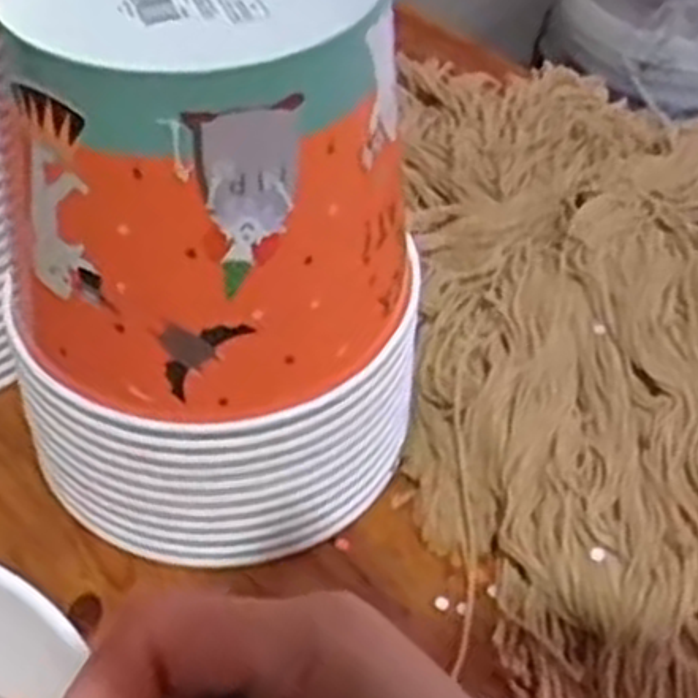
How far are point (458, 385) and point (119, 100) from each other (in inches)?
8.35

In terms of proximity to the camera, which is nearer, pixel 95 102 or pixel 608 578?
pixel 95 102

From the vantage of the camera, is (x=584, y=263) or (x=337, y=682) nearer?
(x=337, y=682)

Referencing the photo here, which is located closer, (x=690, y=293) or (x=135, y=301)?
(x=135, y=301)

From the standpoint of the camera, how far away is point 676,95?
1.40 metres

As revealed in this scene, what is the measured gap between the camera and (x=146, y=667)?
0.806ft

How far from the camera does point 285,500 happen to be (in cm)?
44.8

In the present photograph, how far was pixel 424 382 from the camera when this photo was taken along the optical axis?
0.48 metres

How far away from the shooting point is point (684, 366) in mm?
482

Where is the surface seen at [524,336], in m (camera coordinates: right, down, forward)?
(0.075, -0.006, 0.486)

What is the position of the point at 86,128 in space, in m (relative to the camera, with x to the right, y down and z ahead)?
(-0.078, -0.065, 0.319)

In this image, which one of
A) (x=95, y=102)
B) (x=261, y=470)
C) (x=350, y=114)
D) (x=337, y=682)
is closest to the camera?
(x=337, y=682)

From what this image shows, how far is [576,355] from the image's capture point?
1.587 ft

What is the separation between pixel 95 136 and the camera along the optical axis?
1.048 feet

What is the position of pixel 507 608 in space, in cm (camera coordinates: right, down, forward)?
(5.8, 9.5, 42.6)

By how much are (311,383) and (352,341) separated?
0.84 inches

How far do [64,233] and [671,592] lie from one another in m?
0.25

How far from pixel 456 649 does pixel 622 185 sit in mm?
237

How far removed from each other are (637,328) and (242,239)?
21.8 cm

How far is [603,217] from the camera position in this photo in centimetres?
52.5

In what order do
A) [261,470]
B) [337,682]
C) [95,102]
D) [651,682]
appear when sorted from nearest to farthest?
1. [337,682]
2. [95,102]
3. [651,682]
4. [261,470]

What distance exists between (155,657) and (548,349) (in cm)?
27.9

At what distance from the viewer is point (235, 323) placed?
0.36 m
